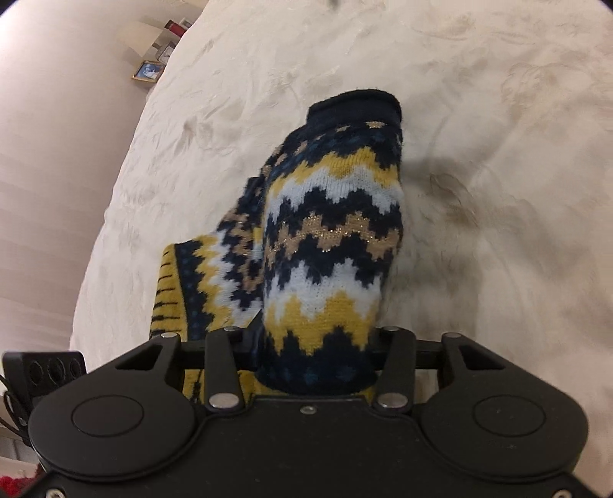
point 238,45 range from camera = 0.412 m
depth of point 387,64 = 0.195 m
distance point 440,353 to point 93,190 = 1.548 m
